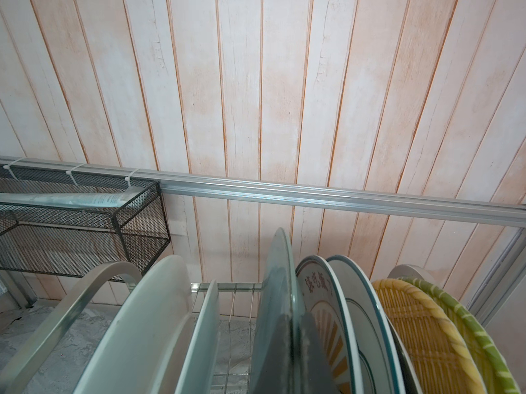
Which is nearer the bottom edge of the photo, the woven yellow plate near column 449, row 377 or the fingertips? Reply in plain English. The woven yellow plate near column 449, row 377 is nearer the bottom of the photo than the fingertips.
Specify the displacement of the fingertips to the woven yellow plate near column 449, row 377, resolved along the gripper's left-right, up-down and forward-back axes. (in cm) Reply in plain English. That's 10.1 cm to the right, 7.7 cm down and 2.2 cm forward.
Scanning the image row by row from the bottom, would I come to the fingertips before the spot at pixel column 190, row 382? No.
